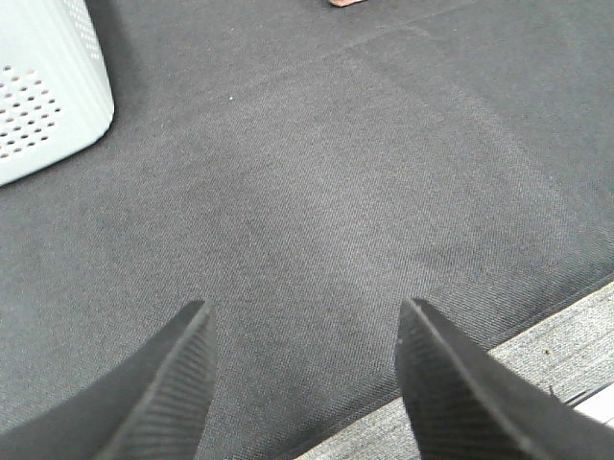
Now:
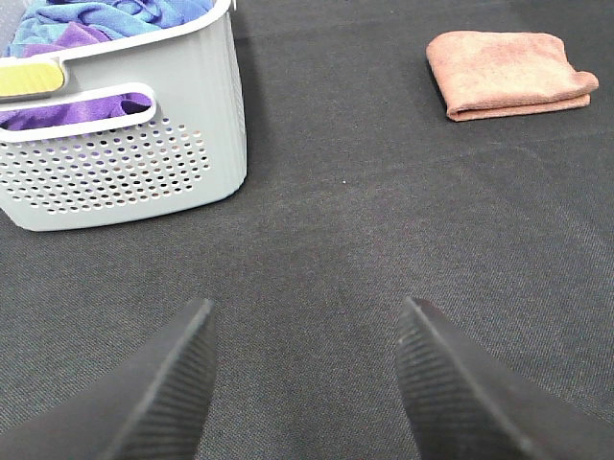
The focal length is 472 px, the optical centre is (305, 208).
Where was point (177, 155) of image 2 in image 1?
[16, 104]
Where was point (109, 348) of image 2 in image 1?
[0, 341]
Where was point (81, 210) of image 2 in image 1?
out of view
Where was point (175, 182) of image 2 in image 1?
[24, 136]
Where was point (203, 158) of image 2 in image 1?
[51, 101]
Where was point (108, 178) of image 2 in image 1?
out of view
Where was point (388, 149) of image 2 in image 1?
[272, 50]
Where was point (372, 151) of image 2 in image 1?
[256, 56]
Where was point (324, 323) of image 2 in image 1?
[237, 259]
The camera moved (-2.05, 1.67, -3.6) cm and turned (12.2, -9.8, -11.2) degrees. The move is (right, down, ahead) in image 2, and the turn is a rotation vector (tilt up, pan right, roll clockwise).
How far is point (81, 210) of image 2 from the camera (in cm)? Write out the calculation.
In image 1: out of view, so can't triangulate
Estimated depth ≈ 43.5 cm
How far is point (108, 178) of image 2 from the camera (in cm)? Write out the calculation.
In image 1: out of view, so can't triangulate
Estimated depth ≈ 41.5 cm
